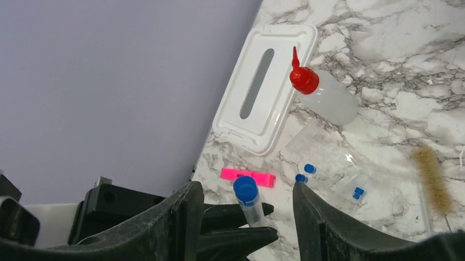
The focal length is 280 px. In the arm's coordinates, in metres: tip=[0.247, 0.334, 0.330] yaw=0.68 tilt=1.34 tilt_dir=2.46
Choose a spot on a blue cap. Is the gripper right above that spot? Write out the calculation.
Blue cap: at (244, 186)
Going straight down, the gripper lands at: (251, 188)
Gap right in the image ≈ -0.005 m
Gap up in the image ≈ 0.002 m
Image right, in the arm's axes = (cos(yaw), sin(yaw)) = (cos(0.68), sin(0.68)) = (0.778, 0.629)
Image up, in the arm's axes = (-sin(yaw), cos(yaw)) = (-0.629, 0.778)
Move = gap right * image right + gap up * image up = -0.005 * (0.778, 0.629) + 0.002 * (-0.629, 0.778) = (-0.005, -0.002) m
New position = tip + move = (0.247, 0.334) + (-0.005, -0.002) = (0.242, 0.332) m
Length of the move = sqrt((-0.005)^2 + (-0.002)^2) = 0.005 m
Lined up (within 0.02 m)? 0.005 < 0.02, so yes
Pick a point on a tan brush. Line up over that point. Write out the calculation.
Tan brush: at (423, 154)
Going straight down, the gripper lands at: (251, 188)
Gap right in the image ≈ 0.041 m
Gap up in the image ≈ 0.101 m
Image right, in the arm's axes = (cos(yaw), sin(yaw)) = (cos(0.68), sin(0.68)) = (0.778, 0.629)
Image up, in the arm's axes = (-sin(yaw), cos(yaw)) = (-0.629, 0.778)
Move = gap right * image right + gap up * image up = 0.041 * (0.778, 0.629) + 0.101 * (-0.629, 0.778) = (-0.032, 0.104) m
New position = tip + move = (0.247, 0.334) + (-0.032, 0.104) = (0.215, 0.438) m
Length of the move = sqrt((-0.032)^2 + 0.104^2) = 0.109 m
Lined up before moving (within 0.02 m)? 0.109 >= 0.02, so no
